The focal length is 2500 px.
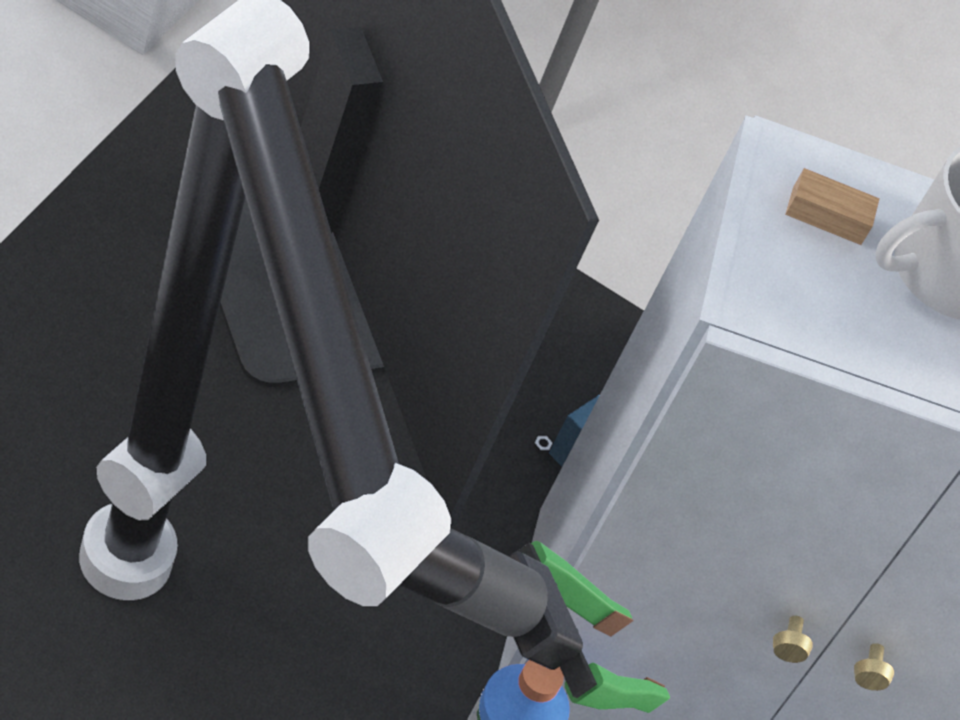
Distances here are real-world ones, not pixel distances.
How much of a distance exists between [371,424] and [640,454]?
12.46 inches

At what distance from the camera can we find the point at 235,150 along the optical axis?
1435mm

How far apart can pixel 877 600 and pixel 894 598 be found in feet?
0.041

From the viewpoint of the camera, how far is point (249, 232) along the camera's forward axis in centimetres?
211.4

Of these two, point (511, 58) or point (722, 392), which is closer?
point (722, 392)

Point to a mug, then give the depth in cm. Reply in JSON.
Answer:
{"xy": [930, 244], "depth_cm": 156.2}

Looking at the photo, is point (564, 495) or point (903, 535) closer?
point (903, 535)

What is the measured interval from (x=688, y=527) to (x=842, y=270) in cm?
21.2

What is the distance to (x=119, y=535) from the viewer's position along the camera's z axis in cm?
185.1

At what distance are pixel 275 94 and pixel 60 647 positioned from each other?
592mm

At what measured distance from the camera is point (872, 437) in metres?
1.561

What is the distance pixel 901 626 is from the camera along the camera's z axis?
5.612 ft

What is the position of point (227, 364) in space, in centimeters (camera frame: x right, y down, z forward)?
(-20.6, 0.4, 204.3)

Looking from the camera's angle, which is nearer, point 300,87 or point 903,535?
point 903,535

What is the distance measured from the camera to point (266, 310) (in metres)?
2.072

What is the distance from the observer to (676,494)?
1.653 meters

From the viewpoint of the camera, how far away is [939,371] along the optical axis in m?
1.560

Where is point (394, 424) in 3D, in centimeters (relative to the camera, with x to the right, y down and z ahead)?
(-7.0, 5.3, 205.1)
